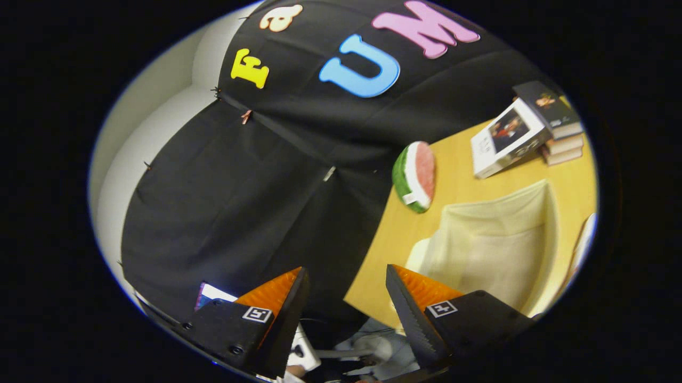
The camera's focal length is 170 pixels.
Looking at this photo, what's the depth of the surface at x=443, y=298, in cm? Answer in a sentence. From where the picture was taken, the surface at x=443, y=298 is about 7.8 cm away.
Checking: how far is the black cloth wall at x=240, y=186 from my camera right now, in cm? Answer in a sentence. The black cloth wall at x=240, y=186 is at a depth of 79.4 cm.
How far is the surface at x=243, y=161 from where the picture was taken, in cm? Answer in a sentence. From the viewpoint of this photo, the surface at x=243, y=161 is 82.4 cm away.
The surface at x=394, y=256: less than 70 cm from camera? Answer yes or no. yes
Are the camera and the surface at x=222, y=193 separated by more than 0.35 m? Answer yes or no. yes
